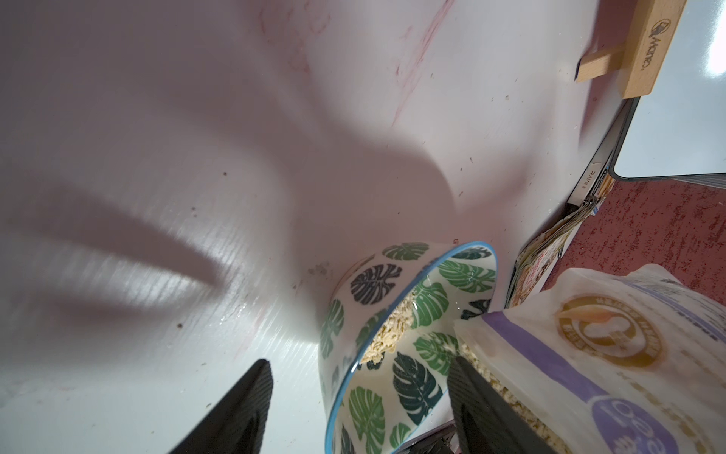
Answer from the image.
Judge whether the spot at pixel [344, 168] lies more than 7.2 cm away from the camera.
yes
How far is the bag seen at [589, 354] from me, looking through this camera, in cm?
Approximately 12.6 cm.
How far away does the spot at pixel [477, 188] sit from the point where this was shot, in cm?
Roughly 21.5 cm from the viewpoint.
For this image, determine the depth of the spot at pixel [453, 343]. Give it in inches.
It's roughly 6.8 in from the lens.
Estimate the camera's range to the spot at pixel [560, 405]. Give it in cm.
About 10.6 cm from the camera.
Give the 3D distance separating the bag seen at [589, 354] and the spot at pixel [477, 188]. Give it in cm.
Roughly 12.7 cm in a straight line.
